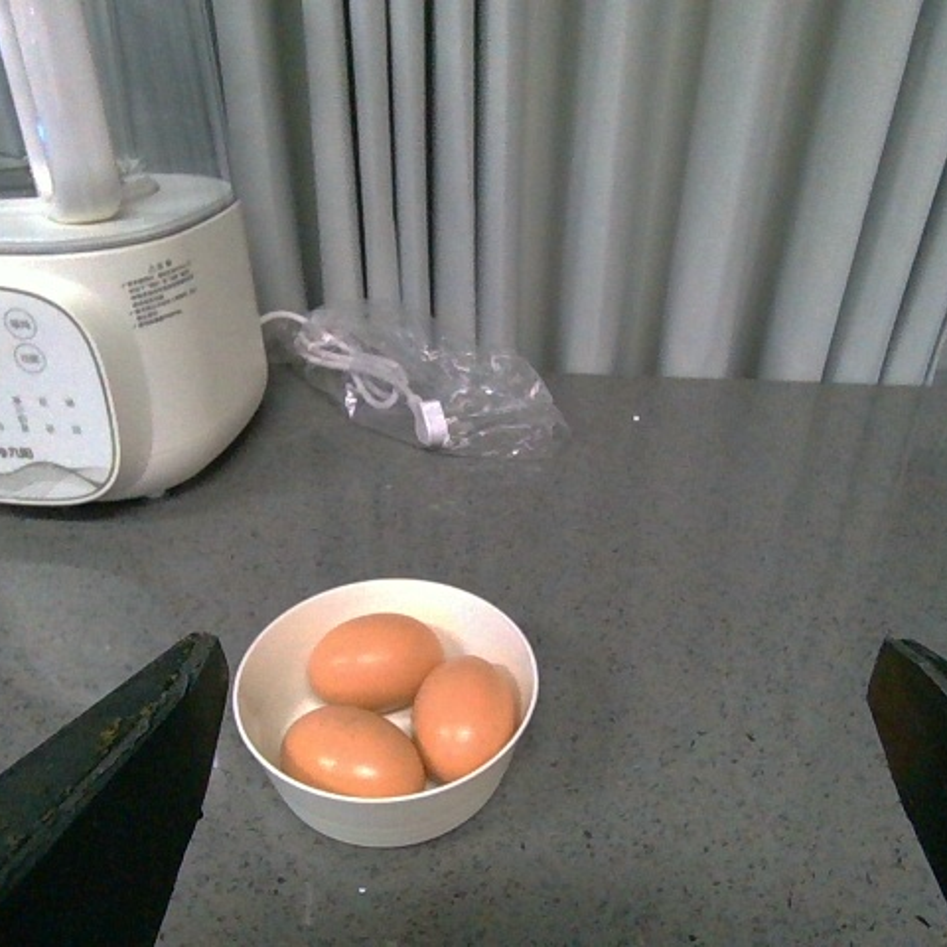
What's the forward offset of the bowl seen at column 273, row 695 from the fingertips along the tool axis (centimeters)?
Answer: approx. 16.4 cm
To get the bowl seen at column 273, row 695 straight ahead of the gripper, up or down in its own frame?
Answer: down
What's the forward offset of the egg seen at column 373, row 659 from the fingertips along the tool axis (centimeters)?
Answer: approx. 17.3 cm
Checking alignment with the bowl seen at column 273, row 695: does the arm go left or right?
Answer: left
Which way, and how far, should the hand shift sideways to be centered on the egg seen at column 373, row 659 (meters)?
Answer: left 0.048 m
